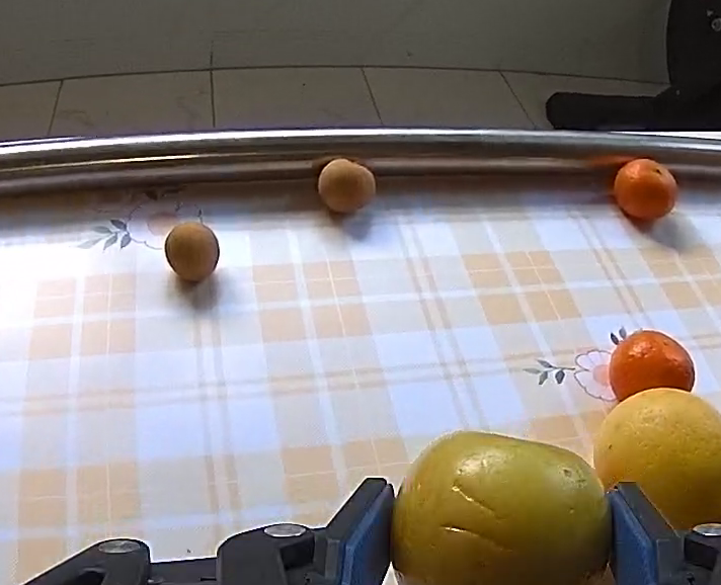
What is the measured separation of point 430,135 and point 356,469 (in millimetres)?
201

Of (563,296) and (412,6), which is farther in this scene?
(412,6)

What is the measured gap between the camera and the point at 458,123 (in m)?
1.358

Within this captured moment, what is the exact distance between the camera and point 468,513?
12.5 cm

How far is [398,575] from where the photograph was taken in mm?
134

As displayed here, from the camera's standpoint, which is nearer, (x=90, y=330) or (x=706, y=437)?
(x=706, y=437)

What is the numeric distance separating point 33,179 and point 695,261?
36.2 cm

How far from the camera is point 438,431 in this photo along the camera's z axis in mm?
302

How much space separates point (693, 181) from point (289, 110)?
0.970m

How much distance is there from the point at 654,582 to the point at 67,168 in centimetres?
35.0

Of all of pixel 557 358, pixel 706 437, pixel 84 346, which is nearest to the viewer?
pixel 706 437

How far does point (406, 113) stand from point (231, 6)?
0.385 m

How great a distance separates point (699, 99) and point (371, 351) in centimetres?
118.4

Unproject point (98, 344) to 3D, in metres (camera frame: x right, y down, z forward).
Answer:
(-0.114, 0.021, 0.313)

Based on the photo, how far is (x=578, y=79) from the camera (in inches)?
60.93

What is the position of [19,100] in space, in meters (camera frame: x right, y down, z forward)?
(-0.645, -0.352, 1.282)

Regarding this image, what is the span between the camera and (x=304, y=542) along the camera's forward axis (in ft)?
0.353

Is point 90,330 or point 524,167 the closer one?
point 90,330

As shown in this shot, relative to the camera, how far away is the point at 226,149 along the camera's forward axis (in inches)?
15.15

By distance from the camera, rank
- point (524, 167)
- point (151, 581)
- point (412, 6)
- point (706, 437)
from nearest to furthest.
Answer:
point (151, 581), point (706, 437), point (524, 167), point (412, 6)

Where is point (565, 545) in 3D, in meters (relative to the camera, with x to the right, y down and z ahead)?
(0.035, 0.044, 0.123)

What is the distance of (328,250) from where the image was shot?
37.1cm

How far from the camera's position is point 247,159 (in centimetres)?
38.9
